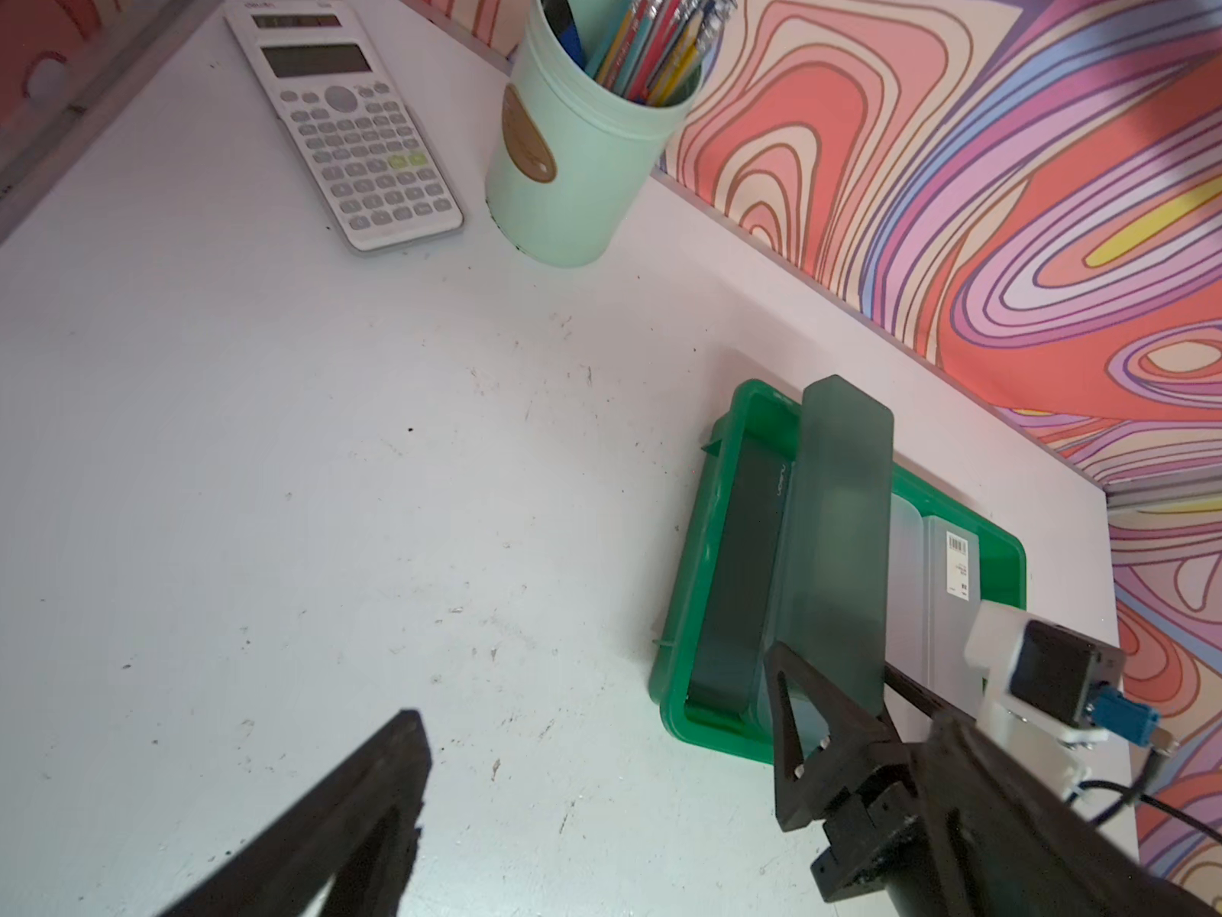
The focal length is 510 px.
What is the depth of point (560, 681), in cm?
34.3
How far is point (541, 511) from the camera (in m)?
0.363
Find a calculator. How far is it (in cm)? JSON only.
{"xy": [352, 128], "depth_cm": 34.7}
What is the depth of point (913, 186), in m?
0.479
